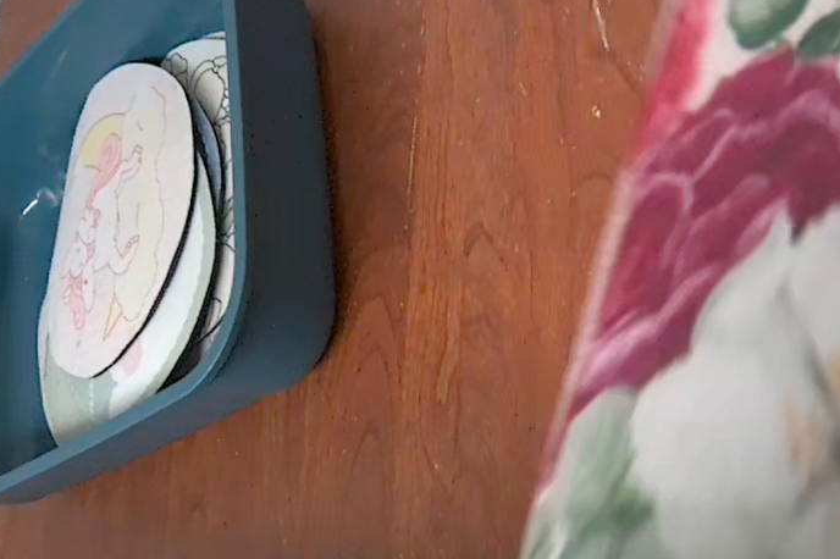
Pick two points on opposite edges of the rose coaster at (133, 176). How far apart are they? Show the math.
Physical span ≈ 17.5 cm
Edges: (97, 373), (152, 66)
Span in pixels = √((152 − 97)² + (373 − 66)²) = 312 px
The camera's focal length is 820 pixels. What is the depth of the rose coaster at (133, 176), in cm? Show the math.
Distance from the camera = focal length × physical span ÷ span in pixels = 820 × 17.5 ÷ 312 = 46.0 cm
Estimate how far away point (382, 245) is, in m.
0.400
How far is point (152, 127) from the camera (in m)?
0.483
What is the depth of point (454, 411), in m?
0.362
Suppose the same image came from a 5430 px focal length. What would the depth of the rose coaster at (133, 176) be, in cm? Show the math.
Distance from the camera = focal length × physical span ÷ span in pixels = 5430 × 17.5 ÷ 312 = 304.6 cm
